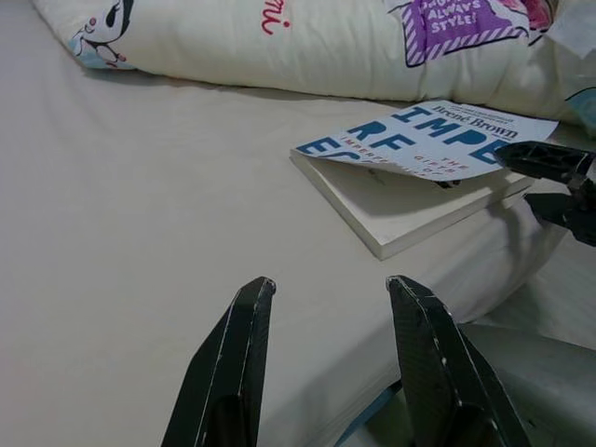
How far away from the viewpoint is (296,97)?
1.517 feet

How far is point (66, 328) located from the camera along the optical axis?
25.4cm

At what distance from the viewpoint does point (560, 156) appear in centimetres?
29.4

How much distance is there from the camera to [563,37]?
372mm

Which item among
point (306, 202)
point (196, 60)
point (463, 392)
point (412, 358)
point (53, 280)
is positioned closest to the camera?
point (463, 392)

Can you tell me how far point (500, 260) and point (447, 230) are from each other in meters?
0.069

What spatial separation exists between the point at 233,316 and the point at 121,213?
0.279 m

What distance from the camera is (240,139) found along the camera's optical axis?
40.3 centimetres

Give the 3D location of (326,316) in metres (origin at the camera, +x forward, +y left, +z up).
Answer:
(0.269, -0.018, -0.066)

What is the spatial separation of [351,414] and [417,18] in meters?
0.396

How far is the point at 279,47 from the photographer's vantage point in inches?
16.77

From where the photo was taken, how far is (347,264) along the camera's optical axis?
29.8cm

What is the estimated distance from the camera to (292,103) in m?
0.452

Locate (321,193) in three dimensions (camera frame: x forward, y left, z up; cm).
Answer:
(35.0, -1.9, 2.8)

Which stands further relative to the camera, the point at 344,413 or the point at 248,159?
the point at 248,159

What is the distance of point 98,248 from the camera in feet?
0.986

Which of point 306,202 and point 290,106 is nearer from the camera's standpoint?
point 306,202

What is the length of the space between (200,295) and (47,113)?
0.322m

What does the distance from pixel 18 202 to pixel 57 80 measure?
0.229m

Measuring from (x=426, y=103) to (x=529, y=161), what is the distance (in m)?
0.163

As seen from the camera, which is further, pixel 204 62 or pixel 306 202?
pixel 204 62

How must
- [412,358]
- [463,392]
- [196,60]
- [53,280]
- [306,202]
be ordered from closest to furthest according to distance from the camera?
[463,392]
[412,358]
[53,280]
[306,202]
[196,60]

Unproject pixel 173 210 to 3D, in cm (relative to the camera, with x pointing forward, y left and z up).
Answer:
(33.0, 11.0, 1.1)
